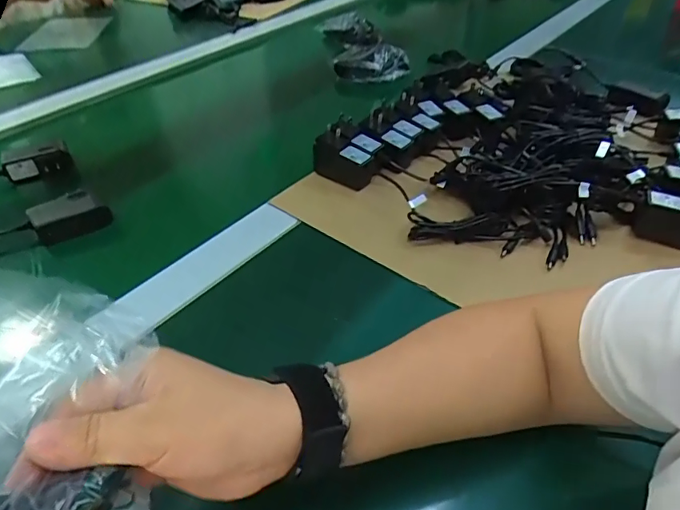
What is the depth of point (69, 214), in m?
0.52
